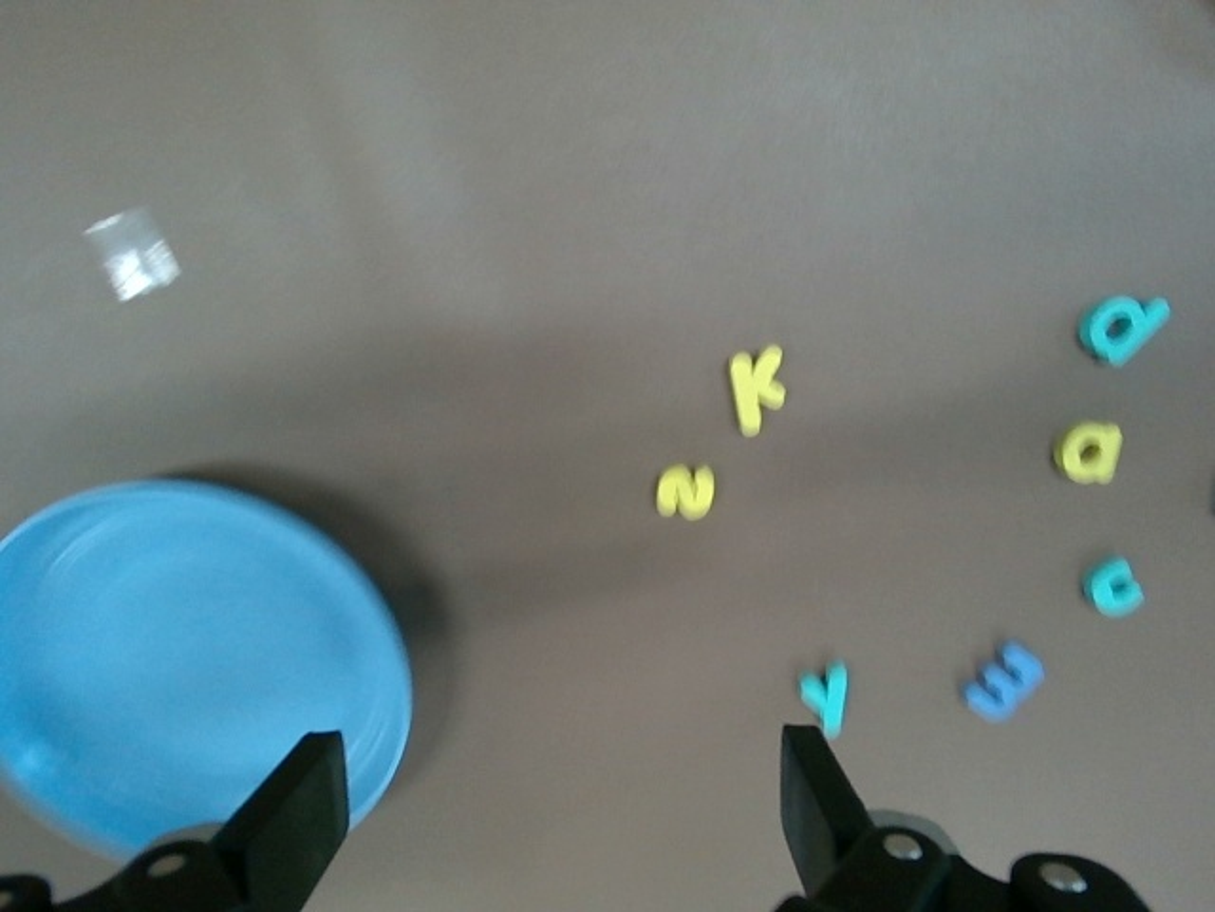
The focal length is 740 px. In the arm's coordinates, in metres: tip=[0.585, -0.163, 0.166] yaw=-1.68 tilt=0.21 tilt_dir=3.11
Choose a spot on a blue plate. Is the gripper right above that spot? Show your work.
Blue plate: pixel (186, 627)
Going straight down, the gripper lands at: (583, 485)
Offset right in the image: about -0.188 m
Offset up in the image: about -0.063 m
Image right, in the arm's axes = (cos(yaw), sin(yaw)) = (cos(-1.68), sin(-1.68)) = (-0.109, -0.994)
Image up, in the arm's axes = (-sin(yaw), cos(yaw)) = (0.994, -0.109)
Move = offset right * image right + offset up * image up = -0.188 * (-0.109, -0.994) + (-0.063) * (0.994, -0.109) = (-0.042, 0.194) m
Goal = tip + move = (0.585, -0.163) + (-0.042, 0.194) = (0.543, 0.031) m
Distance to move = sqrt((-0.042)^2 + 0.194^2) = 0.198 m
Lined up (within 0.02 m)? 0.198 >= 0.02, so no
